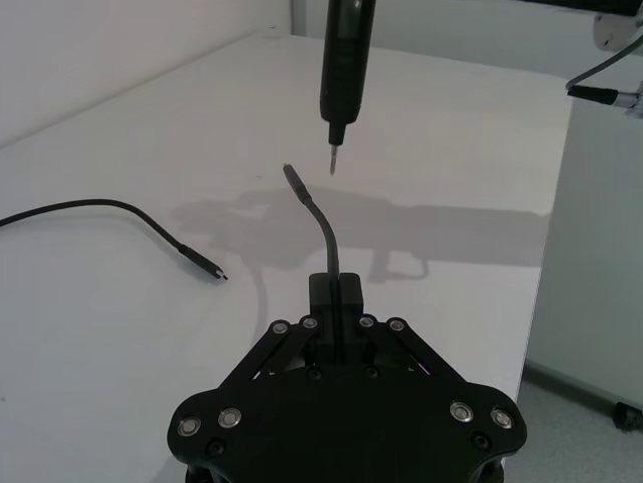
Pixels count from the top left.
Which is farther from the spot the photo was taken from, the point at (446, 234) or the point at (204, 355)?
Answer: the point at (446, 234)
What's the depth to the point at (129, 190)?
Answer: 348 millimetres
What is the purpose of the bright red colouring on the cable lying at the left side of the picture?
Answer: The cable at the left is not bright red; it is black.
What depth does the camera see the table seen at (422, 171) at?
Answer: 372 millimetres
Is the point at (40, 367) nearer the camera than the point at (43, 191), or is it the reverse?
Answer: the point at (40, 367)
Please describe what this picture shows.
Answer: A black robotic gripper holds a dark cable above a white surface, with another dark cable lying to the left and a black tool with a thin metal tip pointing downward from above.
